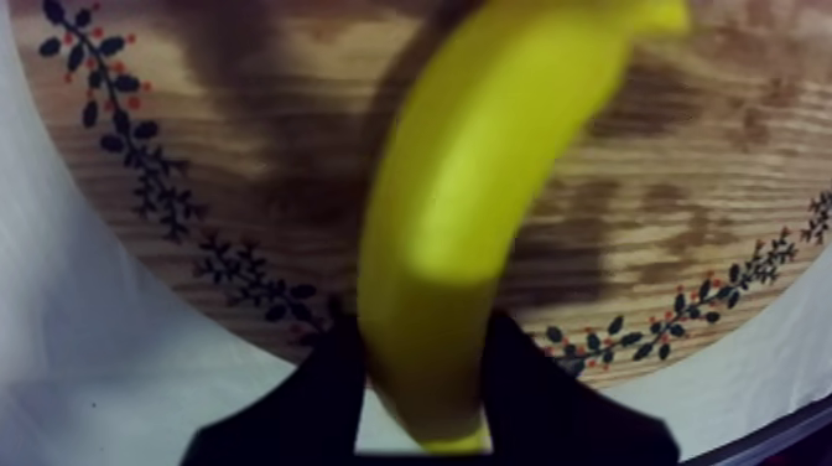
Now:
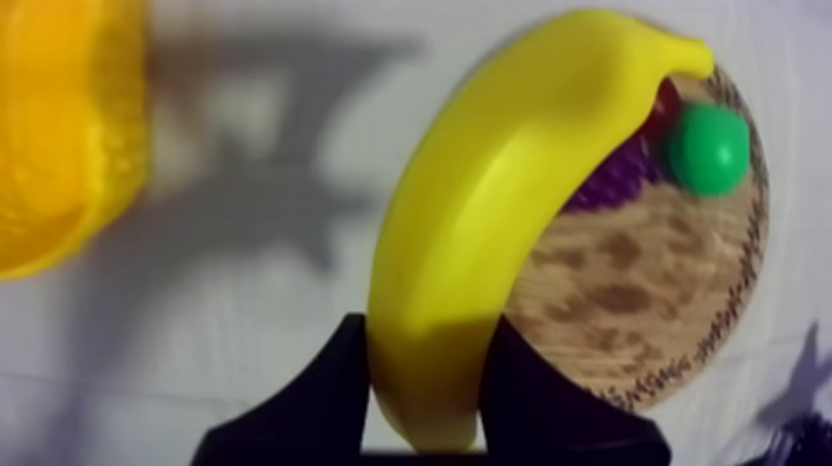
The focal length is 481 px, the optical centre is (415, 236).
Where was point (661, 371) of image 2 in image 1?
[736, 269]
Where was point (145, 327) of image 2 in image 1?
out of view
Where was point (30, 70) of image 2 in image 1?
out of view
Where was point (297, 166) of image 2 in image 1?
out of view
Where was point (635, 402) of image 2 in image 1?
[674, 340]
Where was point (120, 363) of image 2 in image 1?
out of view
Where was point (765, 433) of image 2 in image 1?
out of view
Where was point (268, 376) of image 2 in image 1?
out of view
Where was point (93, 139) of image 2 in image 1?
out of view
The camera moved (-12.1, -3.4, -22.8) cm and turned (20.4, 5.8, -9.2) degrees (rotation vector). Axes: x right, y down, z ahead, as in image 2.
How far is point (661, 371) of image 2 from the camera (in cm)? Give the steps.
Match in image 1: (736, 269)
Lens distortion: too large to triangulate
Depth by eye: about 37.4 cm
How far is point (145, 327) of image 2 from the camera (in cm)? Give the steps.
Match in image 1: out of view, so can't triangulate
Depth by eye: about 32.6 cm
